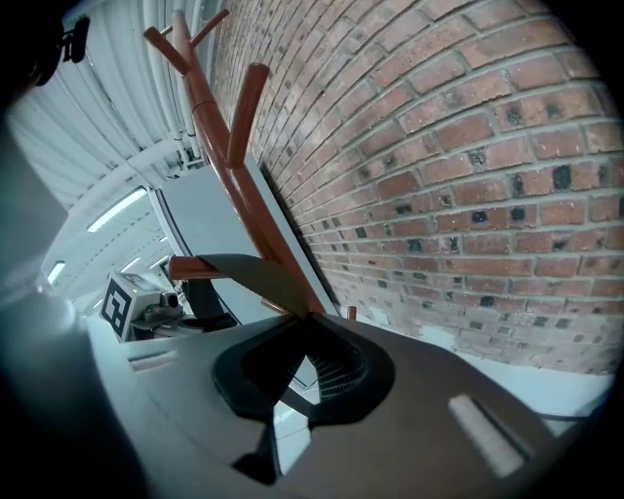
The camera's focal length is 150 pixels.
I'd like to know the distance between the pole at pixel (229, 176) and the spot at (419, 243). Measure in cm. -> ~43.5 cm
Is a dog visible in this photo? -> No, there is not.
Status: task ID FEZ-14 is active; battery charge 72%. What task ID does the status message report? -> FEZ-14
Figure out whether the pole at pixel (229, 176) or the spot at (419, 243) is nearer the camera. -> The pole at pixel (229, 176) is the nearer one.
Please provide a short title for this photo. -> Pegged Stand Beside a Brick Wall
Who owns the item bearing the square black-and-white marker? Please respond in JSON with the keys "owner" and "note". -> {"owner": null, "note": "The owner cannot be determined from the photo."}
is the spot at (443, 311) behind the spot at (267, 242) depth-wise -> yes
